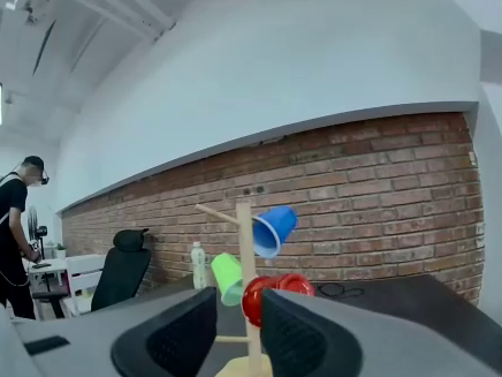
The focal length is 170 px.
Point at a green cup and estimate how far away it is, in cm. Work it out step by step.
Position in the image: (226, 266)
Endpoints: (222, 253), (238, 305)
Size in pixels = √((238 - 222)² + (305 - 253)²) = 54 px
True size ≈ 10.0 cm
Distance from the camera = focal length · true size / size in pixels = 170 · 10.0 / 54 = 31.5 cm
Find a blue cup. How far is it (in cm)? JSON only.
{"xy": [272, 227], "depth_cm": 24.5}
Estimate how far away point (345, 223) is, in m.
0.66
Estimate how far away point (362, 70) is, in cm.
50.5
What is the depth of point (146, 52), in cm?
128.5
